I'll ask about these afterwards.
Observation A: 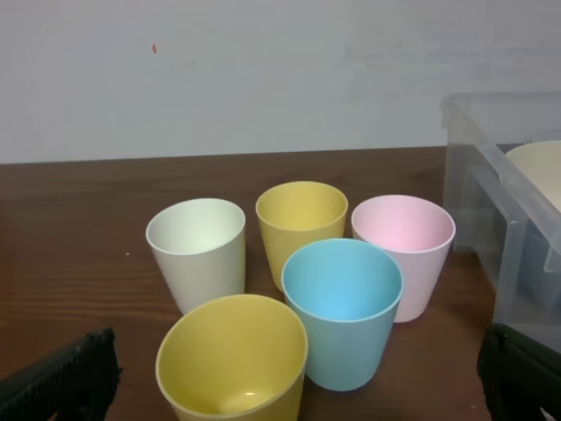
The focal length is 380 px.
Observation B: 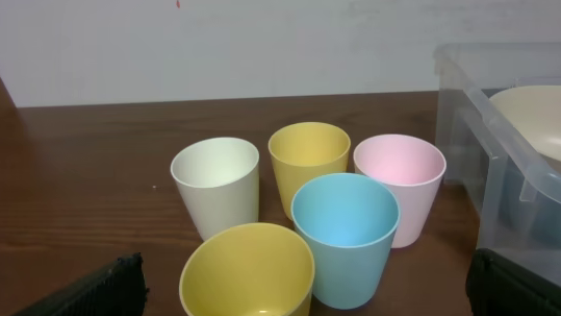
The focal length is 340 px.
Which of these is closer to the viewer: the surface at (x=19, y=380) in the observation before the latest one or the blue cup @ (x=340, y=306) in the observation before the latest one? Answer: the surface at (x=19, y=380) in the observation before the latest one
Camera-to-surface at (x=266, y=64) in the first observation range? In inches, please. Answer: ~21.2 inches
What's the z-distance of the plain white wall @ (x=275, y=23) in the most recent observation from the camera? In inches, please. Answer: ~20.6 inches
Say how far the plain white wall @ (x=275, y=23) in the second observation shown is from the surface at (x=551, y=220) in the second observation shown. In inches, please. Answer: ~17.4 inches
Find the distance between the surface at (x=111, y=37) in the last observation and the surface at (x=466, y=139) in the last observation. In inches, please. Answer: ~21.2 inches
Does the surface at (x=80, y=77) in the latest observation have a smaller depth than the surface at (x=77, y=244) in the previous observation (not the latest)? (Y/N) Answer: N
